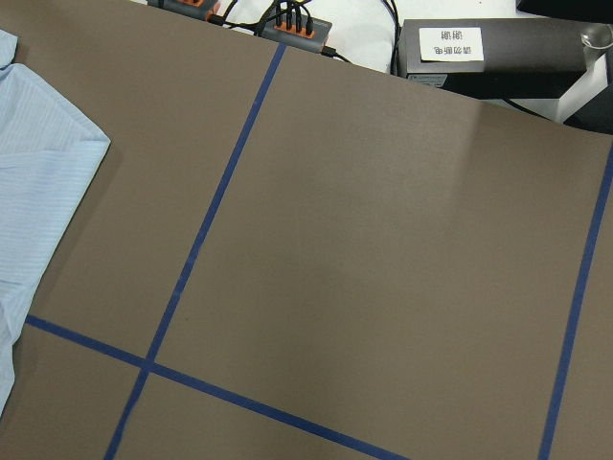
Compare point <63, 347> with point <52, 65>: which one is closer to the camera? Answer in a sentence. Point <63, 347> is the nearer one.
Now find how far point <63, 347> is from point <589, 430>. I need it in meters. Answer in a sentence. I'd say 0.539 meters.
Need depth of point <111, 157> from the camera. I need it in meters. Answer in a sentence. It's 0.515 meters away.
Need depth of point <103, 231> from the camera. I need it in meters. Answer in a sentence. The depth is 0.495 meters.
Along the viewing direction, how far away is point <589, 430>, in meters? Answer in a sentence. The depth is 0.431 meters.
what depth is point <81, 295> at
I need it in meters. Tell me briefly. Roughly 0.478 meters from the viewpoint.
Tell me the distance between point <367, 172> and point <81, 295>. I need it in meters. Tell me briefly. About 0.340 meters apart.
